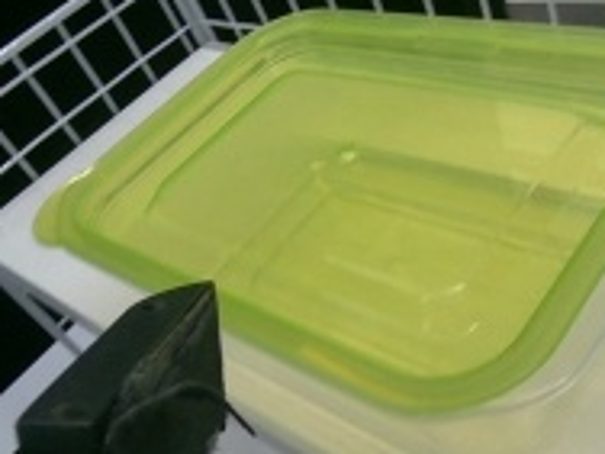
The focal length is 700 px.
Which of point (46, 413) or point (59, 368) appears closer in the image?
point (46, 413)

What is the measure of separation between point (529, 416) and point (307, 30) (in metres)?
0.138

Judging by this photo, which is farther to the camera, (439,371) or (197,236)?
(197,236)

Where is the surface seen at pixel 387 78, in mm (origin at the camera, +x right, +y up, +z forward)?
(26, 43, 209)

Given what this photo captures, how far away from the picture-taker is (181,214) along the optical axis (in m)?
0.198

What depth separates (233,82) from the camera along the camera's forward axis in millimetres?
227

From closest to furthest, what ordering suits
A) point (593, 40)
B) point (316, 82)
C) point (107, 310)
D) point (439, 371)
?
point (439, 371) → point (593, 40) → point (316, 82) → point (107, 310)

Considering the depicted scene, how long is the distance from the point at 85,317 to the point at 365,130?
0.392ft

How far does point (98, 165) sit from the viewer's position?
0.691 feet

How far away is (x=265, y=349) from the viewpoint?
0.455 ft

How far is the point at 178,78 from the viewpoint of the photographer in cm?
36.1

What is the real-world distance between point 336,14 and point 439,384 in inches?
5.71

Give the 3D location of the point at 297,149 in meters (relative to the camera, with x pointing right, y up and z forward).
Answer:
(-0.001, 0.022, 0.207)

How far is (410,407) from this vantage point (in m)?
0.112

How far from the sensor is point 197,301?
9.3 cm

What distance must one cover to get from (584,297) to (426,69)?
0.106 m

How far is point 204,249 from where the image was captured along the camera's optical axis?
185 mm
